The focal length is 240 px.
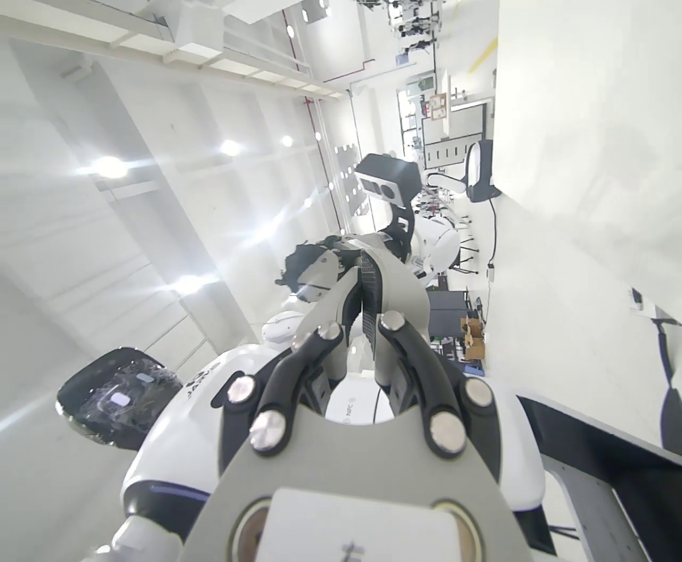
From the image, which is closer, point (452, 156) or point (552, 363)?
point (552, 363)

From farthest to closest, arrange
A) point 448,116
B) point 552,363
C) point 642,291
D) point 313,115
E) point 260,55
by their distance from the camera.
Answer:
point 313,115
point 260,55
point 448,116
point 552,363
point 642,291

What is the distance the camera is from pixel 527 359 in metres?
2.349

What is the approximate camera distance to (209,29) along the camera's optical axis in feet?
12.274

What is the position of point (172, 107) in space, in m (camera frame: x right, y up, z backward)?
(-3.351, 2.753, -4.213)

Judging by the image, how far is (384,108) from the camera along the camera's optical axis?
6618 millimetres

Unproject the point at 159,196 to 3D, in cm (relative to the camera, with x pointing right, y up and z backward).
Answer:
(-356.6, 118.2, -419.5)

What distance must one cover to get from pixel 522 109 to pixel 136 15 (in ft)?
19.468

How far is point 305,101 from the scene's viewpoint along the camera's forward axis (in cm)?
718.8

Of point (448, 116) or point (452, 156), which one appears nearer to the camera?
point (448, 116)

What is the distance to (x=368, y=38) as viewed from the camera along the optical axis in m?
5.701

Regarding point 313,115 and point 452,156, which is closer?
point 452,156

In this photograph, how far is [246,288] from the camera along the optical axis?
17.519 ft

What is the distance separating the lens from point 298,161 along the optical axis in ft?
22.585

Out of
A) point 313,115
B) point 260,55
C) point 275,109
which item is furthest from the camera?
point 313,115

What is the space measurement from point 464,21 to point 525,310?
4.062m

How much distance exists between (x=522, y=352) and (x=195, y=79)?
685.7 cm

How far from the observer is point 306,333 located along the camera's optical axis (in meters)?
0.089

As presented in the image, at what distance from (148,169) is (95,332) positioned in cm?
269.0

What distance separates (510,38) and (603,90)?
0.326 metres

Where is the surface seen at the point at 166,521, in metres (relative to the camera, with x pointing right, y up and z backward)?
(-0.275, -0.364, -0.332)

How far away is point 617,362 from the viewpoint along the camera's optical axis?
1170mm

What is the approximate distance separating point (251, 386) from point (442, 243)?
0.329 m
